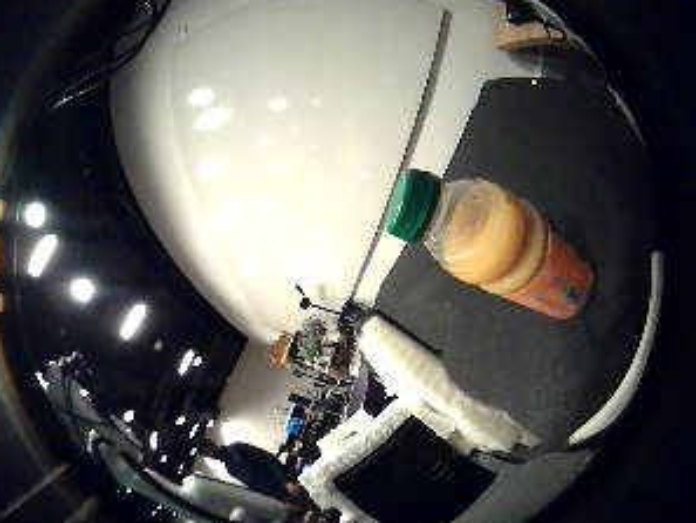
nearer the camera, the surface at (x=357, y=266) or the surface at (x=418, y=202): the surface at (x=418, y=202)
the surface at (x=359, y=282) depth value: 120 centimeters
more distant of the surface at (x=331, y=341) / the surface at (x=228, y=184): the surface at (x=331, y=341)
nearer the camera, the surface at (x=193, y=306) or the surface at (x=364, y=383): the surface at (x=364, y=383)
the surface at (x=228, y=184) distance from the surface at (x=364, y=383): 120 centimeters
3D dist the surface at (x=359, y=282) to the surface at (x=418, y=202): 113 centimeters
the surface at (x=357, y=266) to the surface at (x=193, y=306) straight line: 492 centimeters
